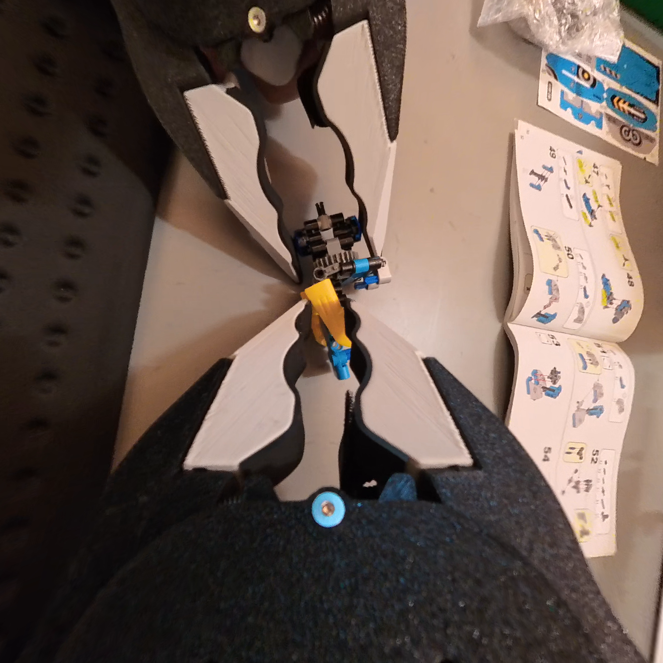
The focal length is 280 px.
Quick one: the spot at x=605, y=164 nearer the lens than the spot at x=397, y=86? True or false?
false
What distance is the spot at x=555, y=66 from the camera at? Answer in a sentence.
From the viewpoint of this photo, the spot at x=555, y=66 is 0.269 m away.
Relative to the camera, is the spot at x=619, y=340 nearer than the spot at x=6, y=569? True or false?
false
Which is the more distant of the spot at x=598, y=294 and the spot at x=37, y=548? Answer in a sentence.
Of the spot at x=598, y=294 and the spot at x=37, y=548, the more remote from the camera is the spot at x=598, y=294.
